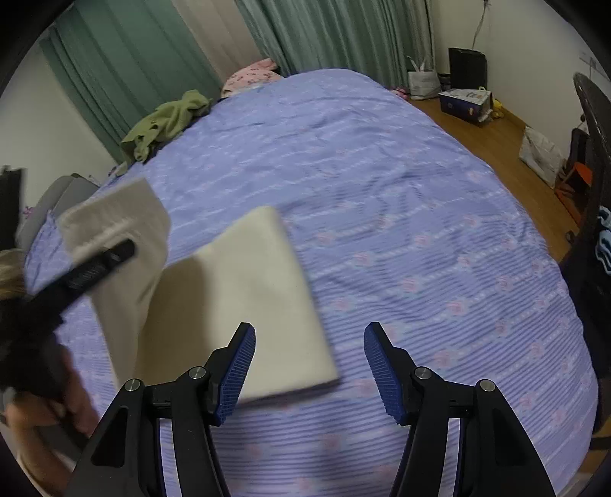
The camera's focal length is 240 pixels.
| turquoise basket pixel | not visible |
